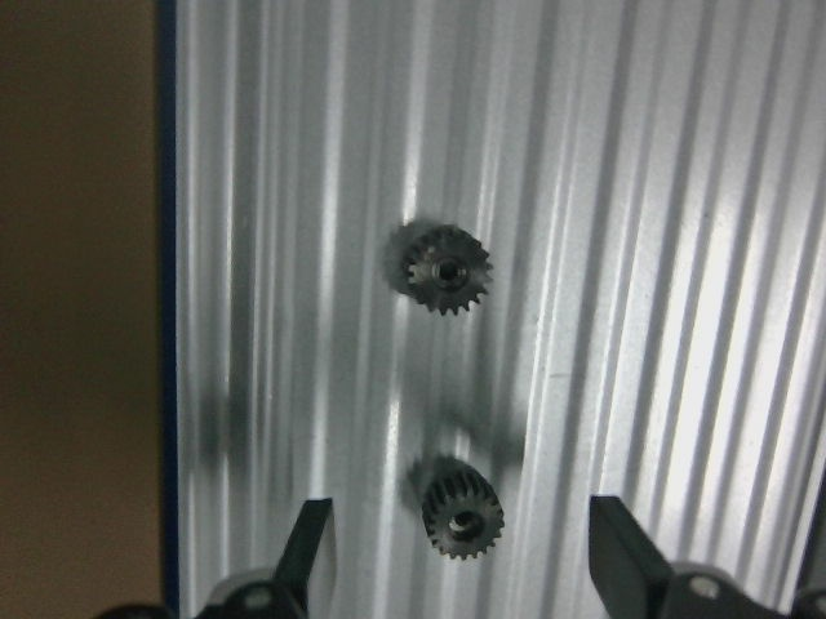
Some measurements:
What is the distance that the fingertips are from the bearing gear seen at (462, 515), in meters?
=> roughly 0.009 m
